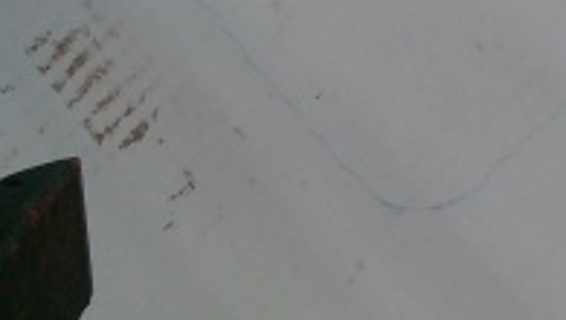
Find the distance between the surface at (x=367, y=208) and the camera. 28 cm.
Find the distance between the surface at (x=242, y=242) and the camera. 28 cm.
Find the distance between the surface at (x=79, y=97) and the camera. 30 cm.
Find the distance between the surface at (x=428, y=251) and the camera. 28 cm.
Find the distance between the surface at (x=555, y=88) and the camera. 29 cm.
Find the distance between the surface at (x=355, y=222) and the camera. 28 cm.
